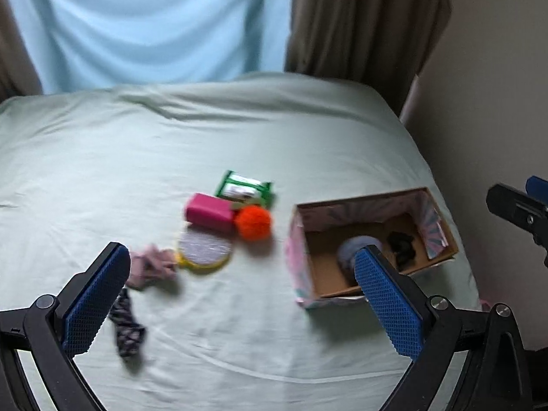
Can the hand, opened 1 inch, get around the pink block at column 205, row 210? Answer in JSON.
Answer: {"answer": false}
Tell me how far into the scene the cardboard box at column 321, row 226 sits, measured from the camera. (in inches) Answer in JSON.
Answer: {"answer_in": 20.4}
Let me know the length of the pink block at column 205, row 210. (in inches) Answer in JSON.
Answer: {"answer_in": 4.0}
